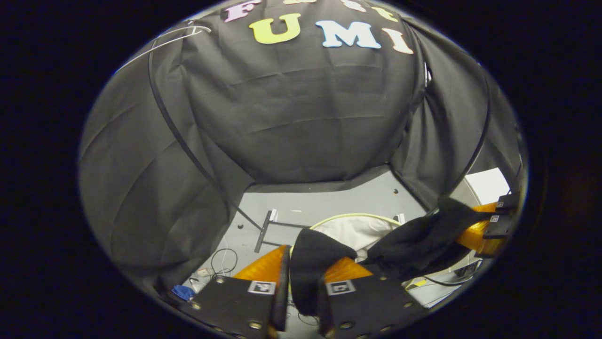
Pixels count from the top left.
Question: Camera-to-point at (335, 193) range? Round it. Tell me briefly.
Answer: Depth: 97cm.

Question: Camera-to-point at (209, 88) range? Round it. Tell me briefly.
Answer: Depth: 63cm.

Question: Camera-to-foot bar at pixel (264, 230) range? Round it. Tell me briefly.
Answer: Depth: 78cm.

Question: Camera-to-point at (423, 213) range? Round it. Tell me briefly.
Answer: Depth: 76cm.

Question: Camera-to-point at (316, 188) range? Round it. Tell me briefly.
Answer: Depth: 101cm.

